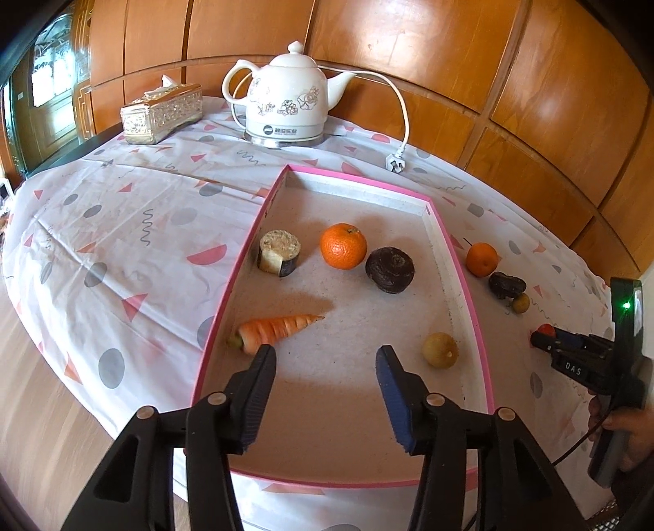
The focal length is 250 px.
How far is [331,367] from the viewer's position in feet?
0.541

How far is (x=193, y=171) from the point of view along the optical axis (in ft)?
0.979

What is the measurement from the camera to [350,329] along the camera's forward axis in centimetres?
18.6

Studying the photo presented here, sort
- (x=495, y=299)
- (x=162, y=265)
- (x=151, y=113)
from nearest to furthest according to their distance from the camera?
(x=162, y=265), (x=495, y=299), (x=151, y=113)

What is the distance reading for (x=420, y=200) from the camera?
0.948 ft

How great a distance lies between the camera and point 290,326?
16.5 cm

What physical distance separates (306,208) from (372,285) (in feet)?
0.386

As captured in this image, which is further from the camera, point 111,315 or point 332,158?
point 332,158

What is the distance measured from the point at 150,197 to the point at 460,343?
0.381 meters

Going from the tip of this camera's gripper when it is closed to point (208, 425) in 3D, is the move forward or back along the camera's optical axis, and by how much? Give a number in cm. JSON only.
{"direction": "back", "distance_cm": 7.0}

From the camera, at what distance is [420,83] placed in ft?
1.118

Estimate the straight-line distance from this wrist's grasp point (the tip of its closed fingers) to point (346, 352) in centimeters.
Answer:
4.8

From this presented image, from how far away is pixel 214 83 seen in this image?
1.491ft

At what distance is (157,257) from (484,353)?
0.950ft

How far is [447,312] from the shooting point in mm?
213

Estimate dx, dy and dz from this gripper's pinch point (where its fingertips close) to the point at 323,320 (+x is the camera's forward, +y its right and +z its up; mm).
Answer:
(55, -1, 8)

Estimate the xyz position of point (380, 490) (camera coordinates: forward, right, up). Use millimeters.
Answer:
(117, 36, -131)

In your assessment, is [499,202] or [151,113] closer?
[151,113]

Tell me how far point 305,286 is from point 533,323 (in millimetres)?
299

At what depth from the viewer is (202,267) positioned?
7.85 inches

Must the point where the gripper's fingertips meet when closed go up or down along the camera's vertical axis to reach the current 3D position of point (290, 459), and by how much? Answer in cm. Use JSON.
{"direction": "down", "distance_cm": 6.9}

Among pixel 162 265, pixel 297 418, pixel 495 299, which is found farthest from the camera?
pixel 495 299

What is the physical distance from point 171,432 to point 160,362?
10.4cm

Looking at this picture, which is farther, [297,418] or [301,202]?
[301,202]

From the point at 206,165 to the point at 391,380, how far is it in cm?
36.7

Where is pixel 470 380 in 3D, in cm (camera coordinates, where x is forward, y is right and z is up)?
(16.1, 11.3, -7.4)

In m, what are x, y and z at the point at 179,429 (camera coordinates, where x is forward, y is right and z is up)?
(0.061, -0.047, -0.047)
